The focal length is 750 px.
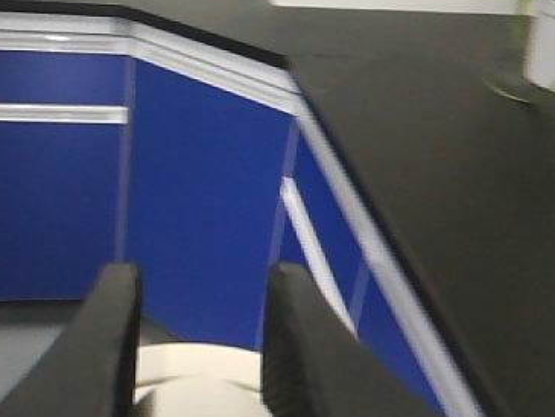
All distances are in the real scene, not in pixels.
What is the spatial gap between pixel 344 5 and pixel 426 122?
21.20 inches

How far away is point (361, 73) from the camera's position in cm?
110.6

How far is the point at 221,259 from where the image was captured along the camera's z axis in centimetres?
143.2

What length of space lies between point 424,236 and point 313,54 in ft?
1.702

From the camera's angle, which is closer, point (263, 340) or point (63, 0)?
point (263, 340)

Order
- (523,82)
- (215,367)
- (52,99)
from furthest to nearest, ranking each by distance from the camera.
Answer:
(52,99)
(523,82)
(215,367)

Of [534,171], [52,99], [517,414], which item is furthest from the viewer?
[52,99]

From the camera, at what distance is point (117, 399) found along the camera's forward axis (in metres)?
0.086

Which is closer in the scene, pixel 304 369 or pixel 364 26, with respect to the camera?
pixel 304 369

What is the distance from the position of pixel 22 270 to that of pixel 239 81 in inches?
26.55

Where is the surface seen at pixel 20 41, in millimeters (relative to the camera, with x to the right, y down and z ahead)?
(-465, -301, 1311)

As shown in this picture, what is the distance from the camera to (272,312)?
0.113m

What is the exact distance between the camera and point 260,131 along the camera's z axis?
4.106ft

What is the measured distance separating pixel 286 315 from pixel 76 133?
1387 mm

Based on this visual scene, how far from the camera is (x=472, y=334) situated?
606mm

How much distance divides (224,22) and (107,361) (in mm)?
1236

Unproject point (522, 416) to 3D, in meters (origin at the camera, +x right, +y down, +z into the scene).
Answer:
(0.160, 0.136, 0.538)

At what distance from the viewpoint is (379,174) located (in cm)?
82.7

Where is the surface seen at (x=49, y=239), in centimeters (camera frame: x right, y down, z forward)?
(-47.3, 6.6, 154.4)

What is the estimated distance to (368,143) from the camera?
0.891 meters

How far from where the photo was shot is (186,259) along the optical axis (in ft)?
4.900

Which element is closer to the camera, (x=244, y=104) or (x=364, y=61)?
(x=364, y=61)

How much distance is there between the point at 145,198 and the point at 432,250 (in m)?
0.892
